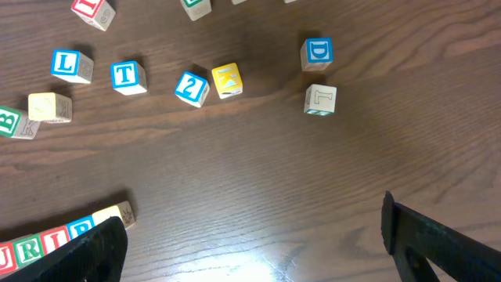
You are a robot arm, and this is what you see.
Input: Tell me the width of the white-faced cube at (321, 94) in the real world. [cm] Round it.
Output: 3 centimeters
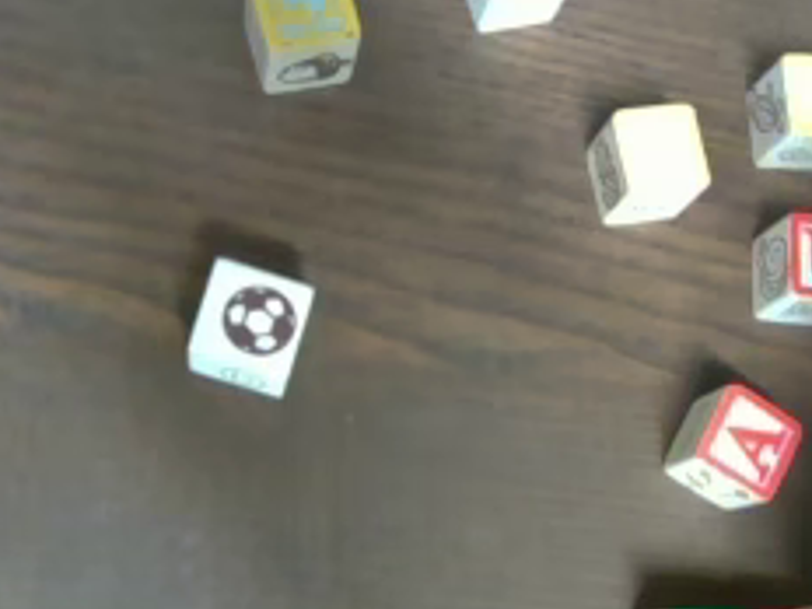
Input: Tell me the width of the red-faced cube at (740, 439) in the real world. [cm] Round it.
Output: 4 centimeters
